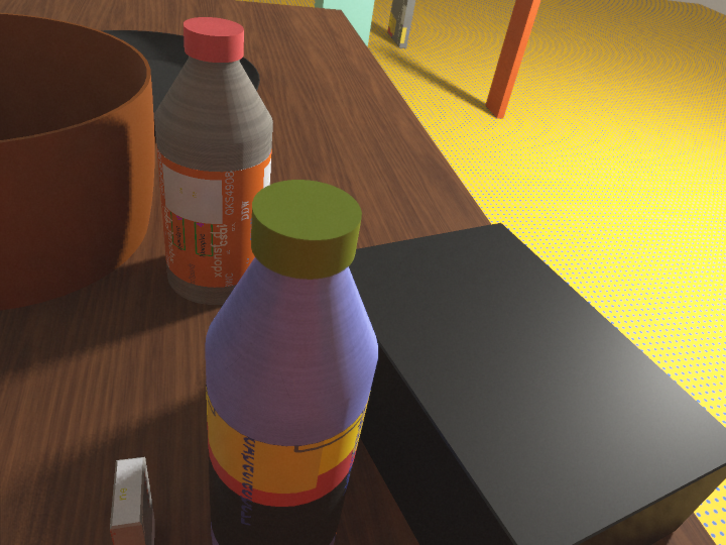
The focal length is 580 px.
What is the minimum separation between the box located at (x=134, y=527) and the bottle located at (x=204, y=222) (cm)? 14.4
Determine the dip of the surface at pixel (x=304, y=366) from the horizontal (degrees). 66
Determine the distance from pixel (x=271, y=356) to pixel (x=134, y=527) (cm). 9.5
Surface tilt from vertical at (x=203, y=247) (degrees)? 0
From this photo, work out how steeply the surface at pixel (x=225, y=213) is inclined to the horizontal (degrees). 90
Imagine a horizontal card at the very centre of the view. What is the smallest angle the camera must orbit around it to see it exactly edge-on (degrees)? 38
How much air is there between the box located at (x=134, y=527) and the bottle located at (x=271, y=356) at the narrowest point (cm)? 2.4
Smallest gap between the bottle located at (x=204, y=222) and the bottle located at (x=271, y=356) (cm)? 12.3
